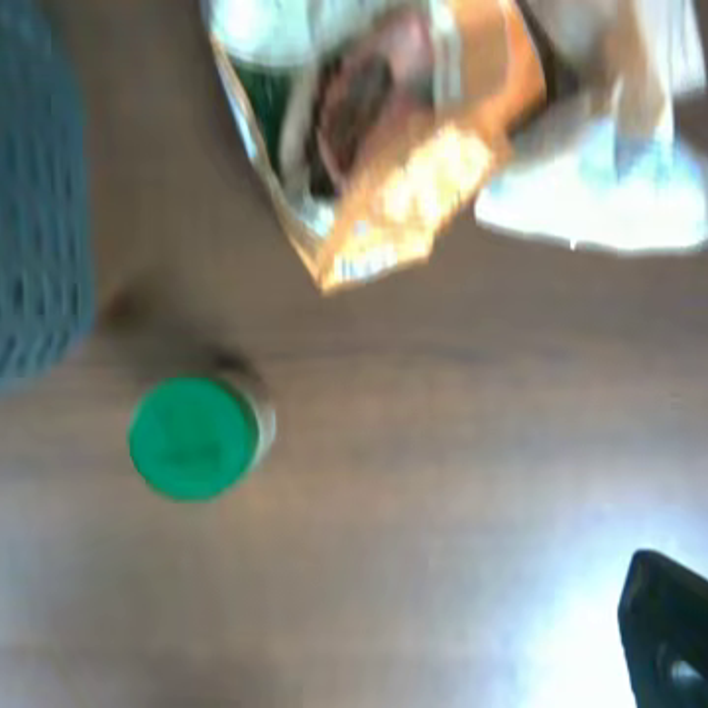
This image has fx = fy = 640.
Distance the end effector must still advance to draw level with the green-lidded jar at (205, 421)?
1. 87.4 cm 2. 177.7 cm 3. 43.0 cm 4. 21.1 cm
-> 4.
In the wrist camera, up or down from the end effector centerline, how far is the snack bag at (384, 89)?
1. up 6.2 cm 2. down 6.2 cm
-> 1.
The snack bag at (384, 89) — how far ahead of the fingertips along the approach axis?
1. 39.9 cm 2. 18.5 cm
-> 2.
Is the snack bag at (384, 89) rightward of where the gripper currently is?
1. Yes 2. No
-> 1.
Lateral offset direction of the green-lidded jar at (205, 421) relative to the TCP: left or right?
1. right 2. left
-> 2.
